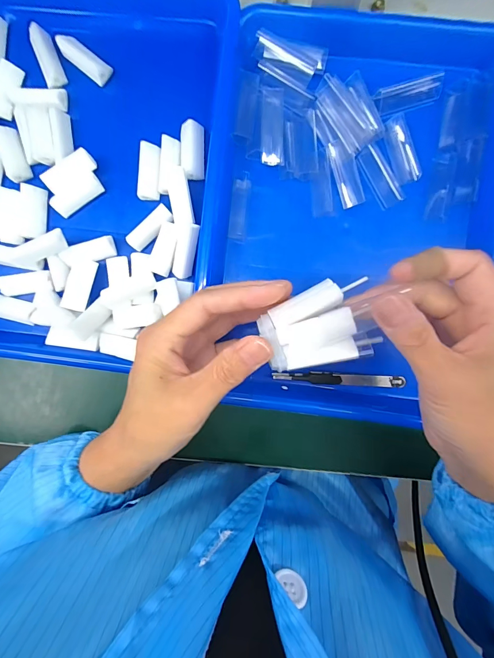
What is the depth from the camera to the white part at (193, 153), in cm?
28.4
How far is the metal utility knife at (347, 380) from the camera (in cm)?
29.4
